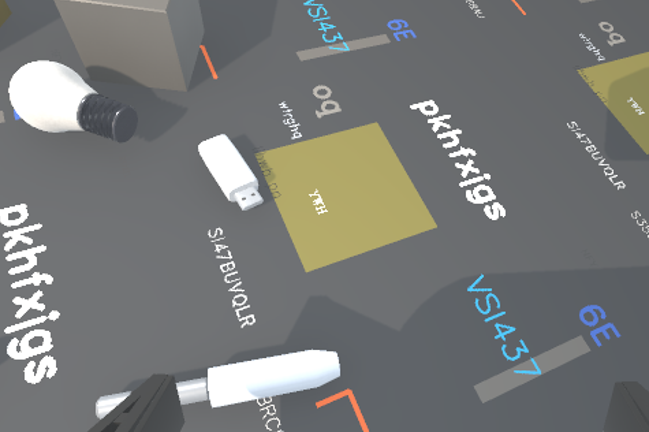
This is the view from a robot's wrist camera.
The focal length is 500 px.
In gripper coordinates, the vertical delta from the gripper's pointing axis to the bulb is 5.1 centimeters up.
The distance between the lens and the bulb is 17.1 centimeters.
In the photo, the bulb is found to the left of the gripper.
In the comparison of the cube at (133, 12) and the plug at (249, 380), the gripper's nearest is the plug.
To reach the plug at (231, 171), the hand has to go left.
The gripper, to aim squarely at the plug at (231, 171), must move in the image up.
